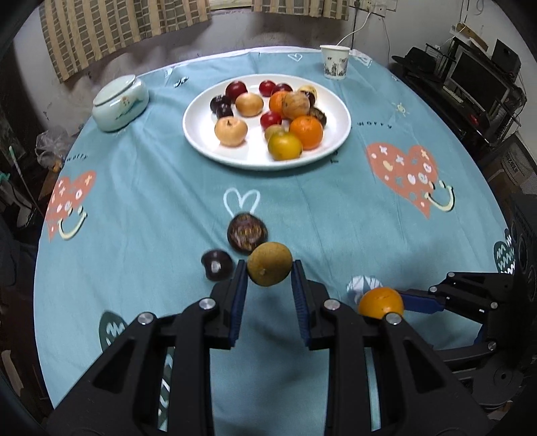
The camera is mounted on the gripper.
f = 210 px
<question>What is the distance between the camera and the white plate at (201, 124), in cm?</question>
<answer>The white plate at (201, 124) sits about 29.1 centimeters away.</answer>
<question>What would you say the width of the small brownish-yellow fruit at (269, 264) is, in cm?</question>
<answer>The small brownish-yellow fruit at (269, 264): about 2.8 centimeters.</answer>
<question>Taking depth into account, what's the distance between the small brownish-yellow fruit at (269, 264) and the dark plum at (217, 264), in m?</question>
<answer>Estimated: 0.087 meters.</answer>
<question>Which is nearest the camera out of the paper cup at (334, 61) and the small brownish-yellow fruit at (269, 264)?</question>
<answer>Pretty sure it's the small brownish-yellow fruit.</answer>
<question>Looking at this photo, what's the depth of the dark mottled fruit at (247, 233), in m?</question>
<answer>It's roughly 0.199 meters from the lens.</answer>
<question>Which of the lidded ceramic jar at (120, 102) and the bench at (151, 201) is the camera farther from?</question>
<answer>Farther: the lidded ceramic jar</answer>
